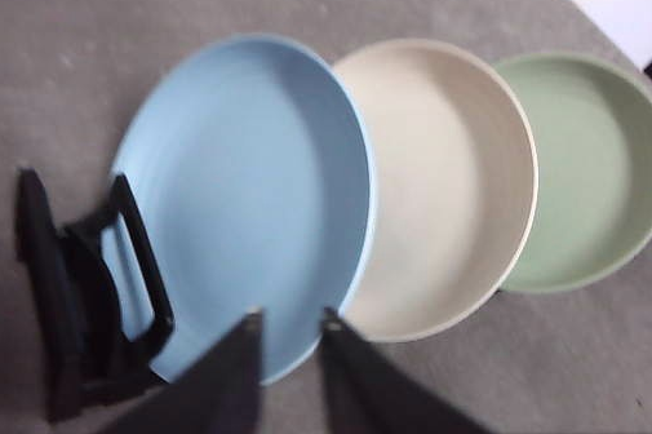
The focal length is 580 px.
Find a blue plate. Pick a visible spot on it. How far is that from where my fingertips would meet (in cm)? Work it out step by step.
Where the fingertips would meet: pixel (292, 327), depth ≈ 13.3 cm
Blue plate: pixel (244, 156), depth ≈ 35.8 cm
Ahead = object depth - fingertip depth = 35.8 - 13.3 = 22.5 cm
Right of the fingertips ≈ -2.9 cm
Down from the fingertips ≈ -5.9 cm
Total distance = √(ahead² + right² + down²) = √(22.5² + (-2.9)² + (-5.9)²) = 23.4 cm
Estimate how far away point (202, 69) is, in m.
0.37
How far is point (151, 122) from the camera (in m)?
0.39
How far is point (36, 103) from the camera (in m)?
0.47
